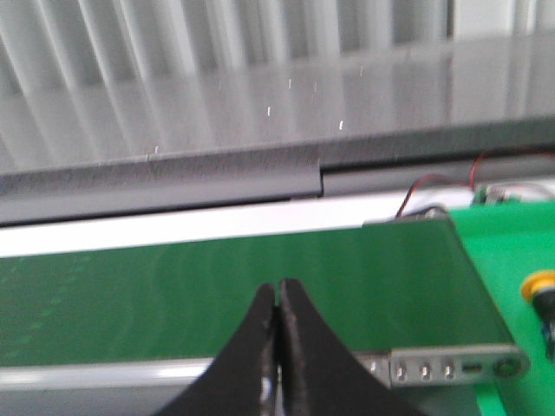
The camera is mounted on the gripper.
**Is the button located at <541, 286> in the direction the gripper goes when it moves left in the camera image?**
no

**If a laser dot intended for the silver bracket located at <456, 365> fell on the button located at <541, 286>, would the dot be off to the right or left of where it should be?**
right

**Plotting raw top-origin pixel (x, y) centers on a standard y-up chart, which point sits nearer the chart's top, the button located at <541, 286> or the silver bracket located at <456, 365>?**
the silver bracket

